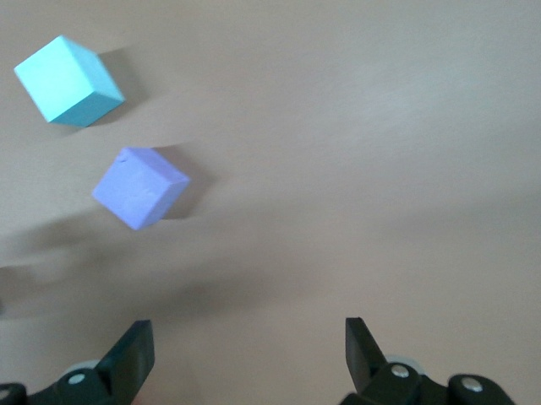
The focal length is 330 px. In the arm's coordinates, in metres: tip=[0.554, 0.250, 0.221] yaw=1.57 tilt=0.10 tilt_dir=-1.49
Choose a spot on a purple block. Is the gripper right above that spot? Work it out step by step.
Purple block: at (139, 187)
Where the gripper would land: (280, 232)
Error right in the picture: about -0.134 m
Error up in the picture: about 0.057 m
Picture right, in the arm's axes = (cos(yaw), sin(yaw)) = (cos(1.57), sin(1.57)) = (0.001, 1.000)
Picture up, in the arm's axes = (-sin(yaw), cos(yaw)) = (-1.000, 0.001)
Move = error right * picture right + error up * picture up = -0.134 * (0.001, 1.000) + 0.057 * (-1.000, 0.001) = (-0.057, -0.134) m
Goal = tip + move = (0.554, 0.250) + (-0.057, -0.134) = (0.497, 0.116) m
Distance to move = sqrt((-0.057)^2 + (-0.134)^2) = 0.146 m
Lined up (within 0.02 m)? 0.146 >= 0.02, so no
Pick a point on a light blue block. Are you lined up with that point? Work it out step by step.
Light blue block: at (70, 86)
Where the gripper would land: (280, 232)
Error right in the picture: about -0.196 m
Error up in the picture: about 0.155 m
Picture right, in the arm's axes = (cos(yaw), sin(yaw)) = (cos(1.57), sin(1.57)) = (0.001, 1.000)
Picture up, in the arm's axes = (-sin(yaw), cos(yaw)) = (-1.000, 0.001)
Move = error right * picture right + error up * picture up = -0.196 * (0.001, 1.000) + 0.155 * (-1.000, 0.001) = (-0.155, -0.196) m
Goal = tip + move = (0.554, 0.250) + (-0.155, -0.196) = (0.399, 0.054) m
Distance to move = sqrt((-0.155)^2 + (-0.196)^2) = 0.250 m
Lined up (within 0.02 m)? 0.250 >= 0.02, so no
